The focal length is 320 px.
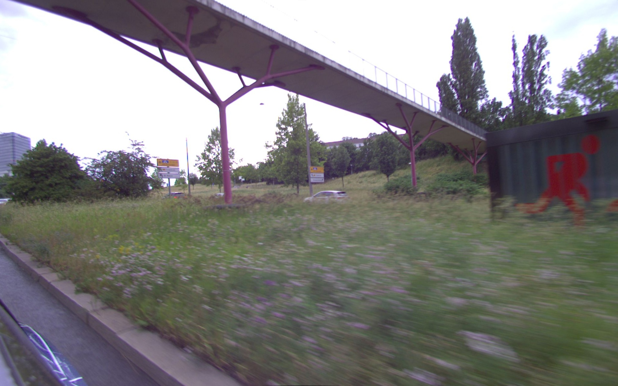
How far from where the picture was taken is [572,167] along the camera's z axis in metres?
7.37

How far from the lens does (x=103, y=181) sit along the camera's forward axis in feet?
85.7

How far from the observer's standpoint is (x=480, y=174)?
4252cm

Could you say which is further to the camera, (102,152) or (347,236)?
(102,152)

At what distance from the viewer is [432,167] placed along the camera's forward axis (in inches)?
2239

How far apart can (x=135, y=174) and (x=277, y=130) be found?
18.0 meters

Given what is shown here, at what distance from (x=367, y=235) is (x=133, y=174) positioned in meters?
26.1

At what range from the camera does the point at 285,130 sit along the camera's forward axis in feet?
132

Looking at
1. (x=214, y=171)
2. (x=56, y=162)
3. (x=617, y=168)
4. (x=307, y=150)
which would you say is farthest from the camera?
(x=214, y=171)

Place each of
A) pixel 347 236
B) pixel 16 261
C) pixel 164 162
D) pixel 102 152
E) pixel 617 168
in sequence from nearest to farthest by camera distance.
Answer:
pixel 347 236, pixel 617 168, pixel 16 261, pixel 102 152, pixel 164 162

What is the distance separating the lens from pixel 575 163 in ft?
24.0

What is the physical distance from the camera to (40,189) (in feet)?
74.4

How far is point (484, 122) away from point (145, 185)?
5070cm

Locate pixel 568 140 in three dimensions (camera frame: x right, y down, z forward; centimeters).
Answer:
(614, -115, 744)

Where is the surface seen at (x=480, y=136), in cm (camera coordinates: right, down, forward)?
(2139, -648, 3890)

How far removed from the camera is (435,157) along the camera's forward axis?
2670 inches

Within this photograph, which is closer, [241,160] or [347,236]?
[347,236]

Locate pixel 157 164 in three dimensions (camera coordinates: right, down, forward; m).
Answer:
(-13.33, -2.40, 29.28)

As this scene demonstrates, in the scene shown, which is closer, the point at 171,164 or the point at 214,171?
the point at 171,164

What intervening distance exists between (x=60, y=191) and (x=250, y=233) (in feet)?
75.8

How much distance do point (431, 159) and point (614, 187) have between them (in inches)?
2571

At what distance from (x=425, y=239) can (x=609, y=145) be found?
5520 millimetres

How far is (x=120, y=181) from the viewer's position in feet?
84.2
